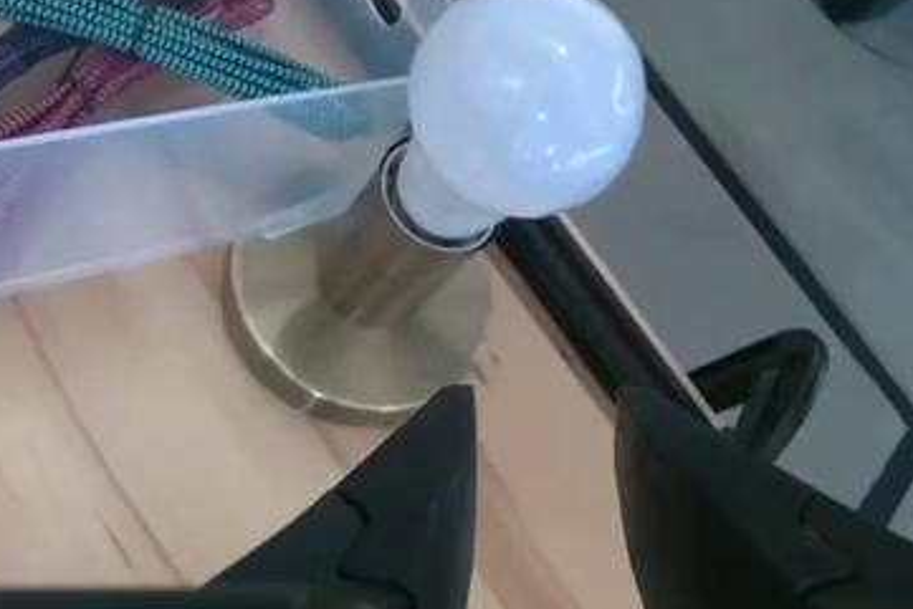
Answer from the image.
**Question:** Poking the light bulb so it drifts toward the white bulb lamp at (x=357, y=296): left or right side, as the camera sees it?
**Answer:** Right

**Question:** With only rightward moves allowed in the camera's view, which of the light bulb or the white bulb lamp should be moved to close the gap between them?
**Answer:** The white bulb lamp

